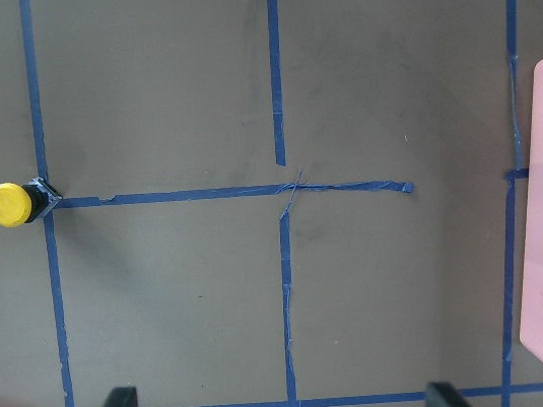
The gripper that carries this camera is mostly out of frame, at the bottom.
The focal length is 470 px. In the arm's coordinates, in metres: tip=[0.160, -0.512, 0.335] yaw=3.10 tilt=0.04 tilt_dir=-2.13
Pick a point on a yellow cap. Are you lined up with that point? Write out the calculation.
Yellow cap: pixel (8, 199)
Going straight down, the gripper lands at: (252, 258)
Error right in the image ≈ -0.211 m
Error up in the image ≈ 0.066 m
Image right, in the arm's axes = (cos(yaw), sin(yaw)) = (cos(3.10), sin(3.10)) = (-0.999, 0.042)
Image up, in the arm's axes = (-sin(yaw), cos(yaw)) = (-0.042, -0.999)
Move = error right · image right + error up · image up = -0.211 · (-0.999, 0.042) + 0.066 · (-0.042, -0.999) = (0.208, -0.075) m
New position = tip + move = (0.160, -0.512) + (0.208, -0.075) = (0.368, -0.587) m
Length of the move = √(0.208² + (-0.075)²) = 0.221 m
Lined up (within 0.02 m)? 0.221 ≥ 0.02, so no
